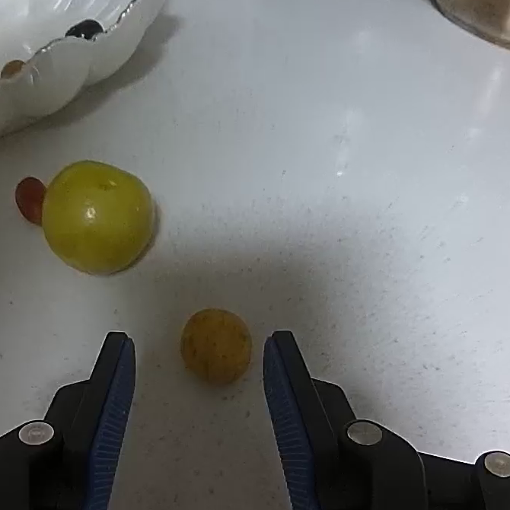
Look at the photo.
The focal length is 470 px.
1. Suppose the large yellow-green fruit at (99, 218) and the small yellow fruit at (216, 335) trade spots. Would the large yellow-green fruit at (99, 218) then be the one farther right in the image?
Yes
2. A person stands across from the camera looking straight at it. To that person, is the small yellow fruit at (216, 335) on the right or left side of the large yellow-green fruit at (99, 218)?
Left
